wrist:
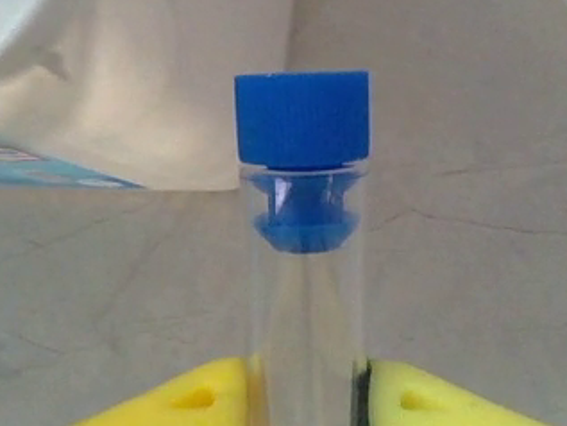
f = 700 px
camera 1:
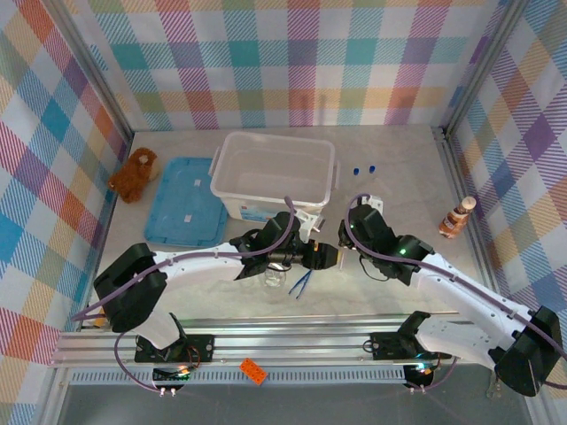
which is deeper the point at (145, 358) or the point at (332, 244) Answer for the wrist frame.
Farther: the point at (145, 358)

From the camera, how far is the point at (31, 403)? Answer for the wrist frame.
30.7 cm or so.

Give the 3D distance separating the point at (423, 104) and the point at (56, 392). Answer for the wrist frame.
It's about 19.3 cm.

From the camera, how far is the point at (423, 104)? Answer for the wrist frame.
27.4 cm from the camera.

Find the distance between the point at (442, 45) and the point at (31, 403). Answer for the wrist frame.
Roughly 22.7 cm.

